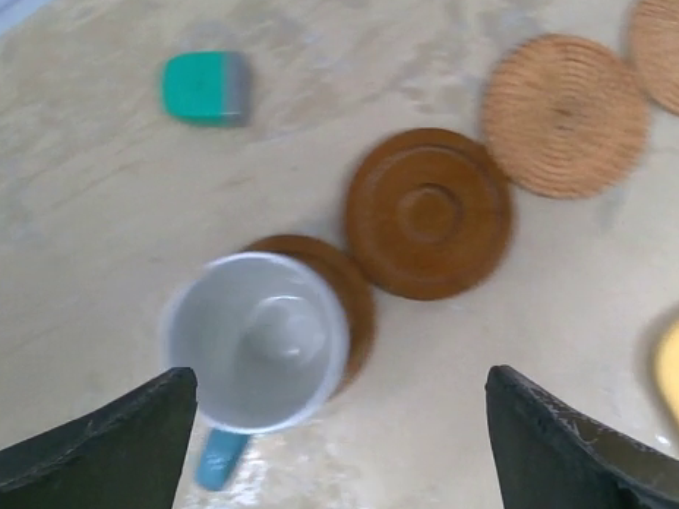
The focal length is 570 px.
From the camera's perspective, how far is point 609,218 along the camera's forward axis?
1.181 feet

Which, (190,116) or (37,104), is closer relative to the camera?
(190,116)

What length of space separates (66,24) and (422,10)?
9.35 inches

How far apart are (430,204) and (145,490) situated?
27.9cm

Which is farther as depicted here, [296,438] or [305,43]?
[305,43]

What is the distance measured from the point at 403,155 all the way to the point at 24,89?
25.6 cm

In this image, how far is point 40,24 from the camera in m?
0.40

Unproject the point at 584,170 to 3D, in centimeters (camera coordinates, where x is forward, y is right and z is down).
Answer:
(35.9, 15.7, -5.4)

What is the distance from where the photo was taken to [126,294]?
376 millimetres

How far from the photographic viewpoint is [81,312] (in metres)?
0.38

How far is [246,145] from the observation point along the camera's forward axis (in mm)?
380

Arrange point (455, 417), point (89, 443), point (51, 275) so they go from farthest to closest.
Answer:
point (51, 275) → point (455, 417) → point (89, 443)

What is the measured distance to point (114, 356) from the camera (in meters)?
0.37

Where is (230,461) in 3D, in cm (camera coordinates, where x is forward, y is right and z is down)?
(27.5, -5.3, 10.1)

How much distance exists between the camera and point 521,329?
35.7 cm

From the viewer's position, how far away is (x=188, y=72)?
1.197ft

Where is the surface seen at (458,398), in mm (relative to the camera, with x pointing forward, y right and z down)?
(356, 76, 92)

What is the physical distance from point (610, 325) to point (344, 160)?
0.20 metres

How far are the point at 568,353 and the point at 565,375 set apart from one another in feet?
0.05

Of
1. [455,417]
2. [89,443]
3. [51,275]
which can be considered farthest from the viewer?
[51,275]

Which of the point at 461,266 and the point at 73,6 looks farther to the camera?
the point at 73,6

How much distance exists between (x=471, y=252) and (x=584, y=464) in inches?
11.07

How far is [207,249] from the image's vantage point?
0.38 m
